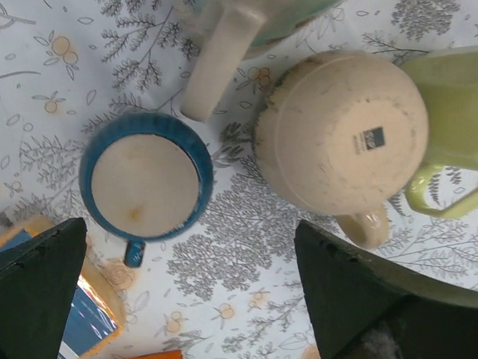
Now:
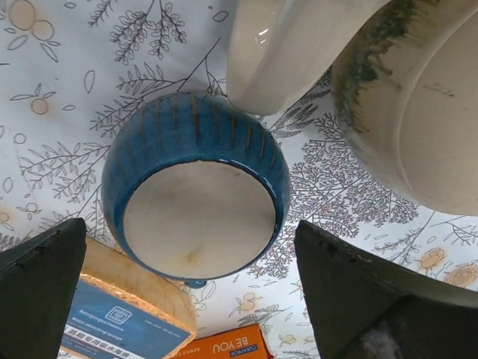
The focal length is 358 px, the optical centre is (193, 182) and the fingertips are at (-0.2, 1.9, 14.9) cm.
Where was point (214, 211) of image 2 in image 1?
[157, 176]
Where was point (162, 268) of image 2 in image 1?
[111, 220]
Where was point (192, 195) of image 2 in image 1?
[144, 160]
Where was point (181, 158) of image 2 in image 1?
[142, 131]
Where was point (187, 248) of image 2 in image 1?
[133, 205]
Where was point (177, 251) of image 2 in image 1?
[125, 206]
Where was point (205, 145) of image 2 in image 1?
[159, 128]
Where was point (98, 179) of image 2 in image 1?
[76, 171]
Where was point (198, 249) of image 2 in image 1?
[141, 208]
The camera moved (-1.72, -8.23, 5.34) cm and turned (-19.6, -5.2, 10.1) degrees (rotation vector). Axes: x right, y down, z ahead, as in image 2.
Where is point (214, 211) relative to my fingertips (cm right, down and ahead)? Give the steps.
In image 1: (157, 176)
Lens distortion: small
Corrected for the turn = (157, 176) rotated by (19.6, 5.2, -10.1) degrees = (177, 53)
Shift in y = 53 - 211 = -158 px
Pixels from centre = 53 - 182 = -129 px
Depth = (focal length × move down - pixels from centre × move ahead) / shift = (358 × (-8.23) - (-129) × 5.34) / (-158) = (-2946.34 - (-688.86)) / (-158) = -2257.48 / (-158) = 14.3 cm
Right of the camera = (x - centre x) × depth / focal length = (214 - 193) × 14.3 / 358 = 0.8 cm
Down from the camera = (y - centre y) × depth / focal length = (211 - 182) × 14.3 / 358 = 1.2 cm
Offset = (right, down, depth) - fingertips = (0.8, 1.2, 14.3) - (-0.2, 1.9, 14.9) = (1.0, -0.7, -0.6) cm
Between the fingers? yes
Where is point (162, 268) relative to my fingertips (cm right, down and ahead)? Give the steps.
In image 1: (111, 220)
Lens distortion: small
Corrected for the turn = (111, 220) rotated by (19.6, 5.2, -10.1) degrees = (141, 108)
Shift in y = 108 - 268 = -160 px
Pixels from centre = 108 - 182 = -74 px
Depth = (focal length × move down - pixels from centre × move ahead) / shift = (358 × (-8.23) - (-74) × 5.34) / (-160) = (-2946.34 - (-395.16)) / (-160) = -2551.18 / (-160) = 15.9 cm
Right of the camera = (x - centre x) × depth / focal length = (162 - 193) × 15.9 / 358 = -1.4 cm
Down from the camera = (y - centre y) × depth / focal length = (268 - 182) × 15.9 / 358 = 3.8 cm
Offset = (right, down, depth) - fingertips = (-1.4, 3.8, 15.9) - (-0.2, 1.9, 14.9) = (-1.2, 1.9, 1.0) cm
Between the fingers? no
